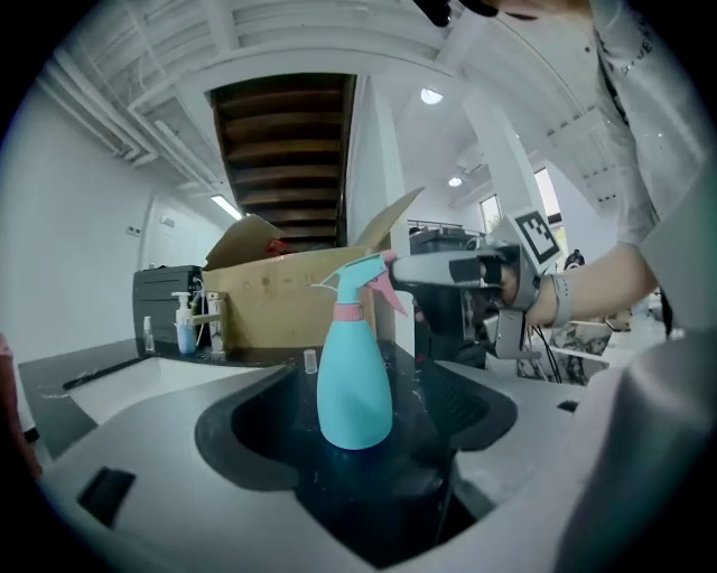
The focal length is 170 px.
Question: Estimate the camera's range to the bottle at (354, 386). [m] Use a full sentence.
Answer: Measured from the camera, the bottle at (354, 386) is 0.134 m away.

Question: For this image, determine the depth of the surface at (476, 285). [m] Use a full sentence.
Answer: From where the picture was taken, the surface at (476, 285) is about 0.127 m away.

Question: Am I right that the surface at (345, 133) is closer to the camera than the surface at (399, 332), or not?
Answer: no

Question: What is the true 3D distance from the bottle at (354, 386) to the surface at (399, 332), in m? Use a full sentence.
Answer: The real-world distance between the bottle at (354, 386) and the surface at (399, 332) is approximately 0.643 m.

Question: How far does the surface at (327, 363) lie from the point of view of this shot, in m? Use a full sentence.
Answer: The scene depth at the surface at (327, 363) is 0.147 m.

